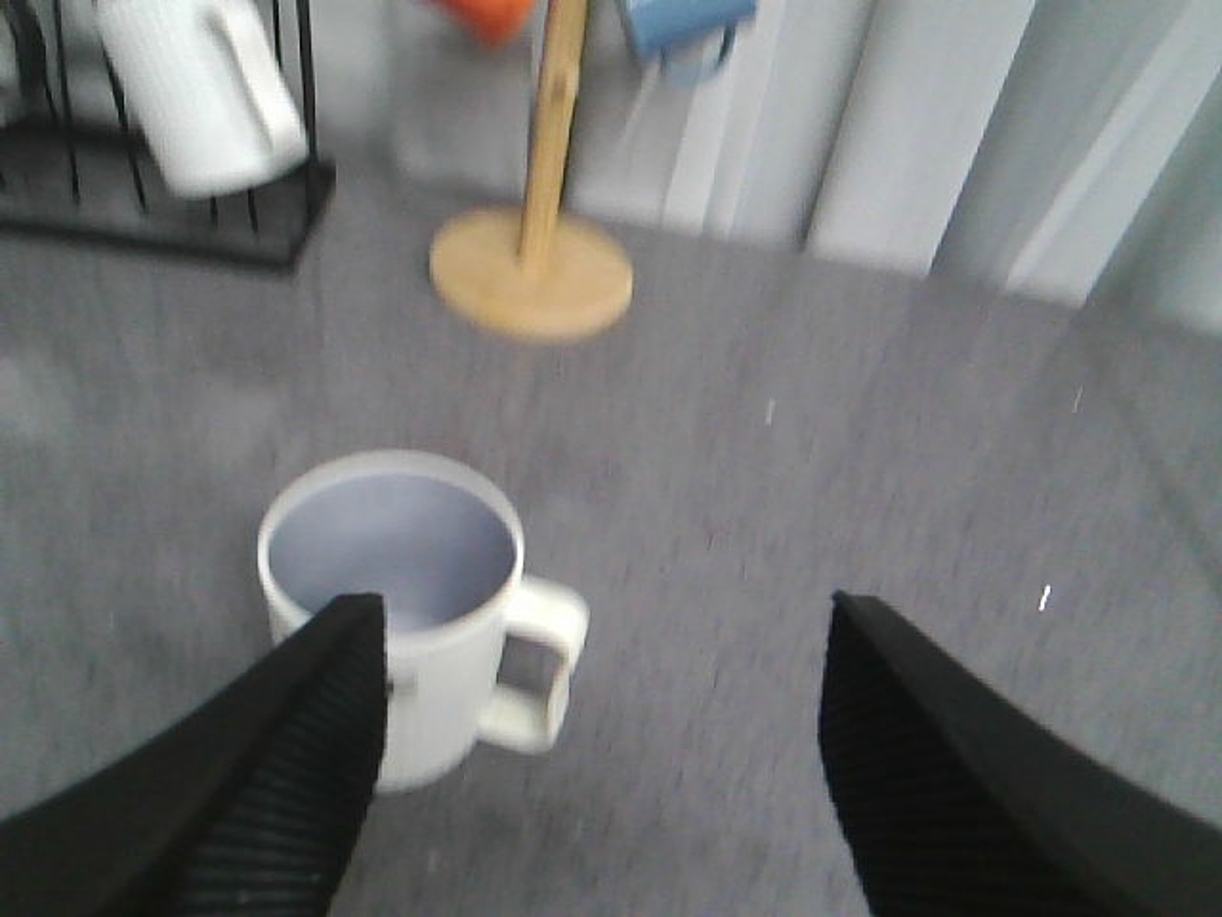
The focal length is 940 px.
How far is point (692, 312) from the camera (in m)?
0.614
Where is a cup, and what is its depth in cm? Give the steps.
Position in the image: (409, 526)
Opposite edges: (322, 466), (520, 752)
Size in pixels = sqrt((520 - 322)^2 + (752 - 466)^2) = 348 px
Physical size: about 13.6 cm
Depth = focal length * physical size / size in pixels = 940 * 13.6 / 348 = 36.7 cm
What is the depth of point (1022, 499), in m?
0.528
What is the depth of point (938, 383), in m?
0.598
